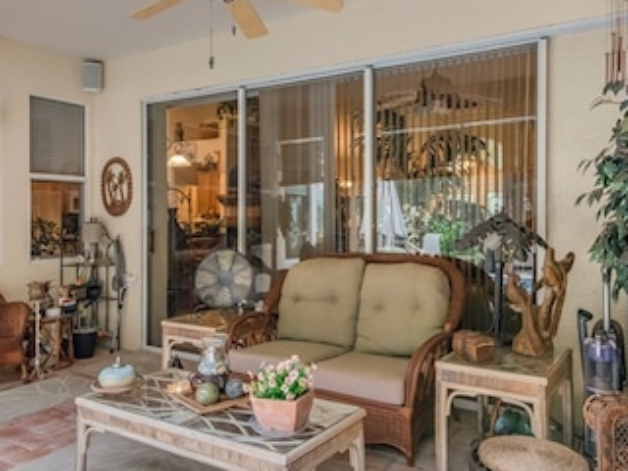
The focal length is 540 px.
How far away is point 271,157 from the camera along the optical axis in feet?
15.8

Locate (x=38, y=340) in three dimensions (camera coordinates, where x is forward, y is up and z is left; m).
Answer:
(4.74, -0.90, 2.41)

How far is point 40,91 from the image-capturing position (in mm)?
5277

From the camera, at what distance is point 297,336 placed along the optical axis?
13.1 ft

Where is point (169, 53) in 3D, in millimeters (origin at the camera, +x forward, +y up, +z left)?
(5232, 1800, 1424)

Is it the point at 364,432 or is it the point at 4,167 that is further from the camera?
the point at 4,167

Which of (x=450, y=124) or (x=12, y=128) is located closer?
(x=450, y=124)

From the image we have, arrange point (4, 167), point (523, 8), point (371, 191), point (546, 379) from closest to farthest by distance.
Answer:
1. point (546, 379)
2. point (523, 8)
3. point (371, 191)
4. point (4, 167)

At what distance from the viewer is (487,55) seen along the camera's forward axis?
3765mm

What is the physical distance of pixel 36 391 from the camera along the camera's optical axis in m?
4.29

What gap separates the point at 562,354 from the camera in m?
3.07

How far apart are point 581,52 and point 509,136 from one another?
2.22ft

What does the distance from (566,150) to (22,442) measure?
3837 millimetres

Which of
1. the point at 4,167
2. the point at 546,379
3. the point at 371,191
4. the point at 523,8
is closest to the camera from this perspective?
the point at 546,379

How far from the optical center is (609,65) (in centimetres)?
314

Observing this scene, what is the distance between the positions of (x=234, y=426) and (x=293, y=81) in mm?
3094

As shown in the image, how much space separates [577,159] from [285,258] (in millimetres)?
2468

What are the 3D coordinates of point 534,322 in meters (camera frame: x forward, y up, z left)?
(3.06, -0.48, -1.24)

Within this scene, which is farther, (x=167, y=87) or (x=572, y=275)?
(x=167, y=87)

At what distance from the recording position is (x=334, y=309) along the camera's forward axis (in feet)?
12.8

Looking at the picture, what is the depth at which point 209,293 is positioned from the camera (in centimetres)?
431

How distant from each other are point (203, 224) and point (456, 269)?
2.67 m

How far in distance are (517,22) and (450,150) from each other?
3.11 ft
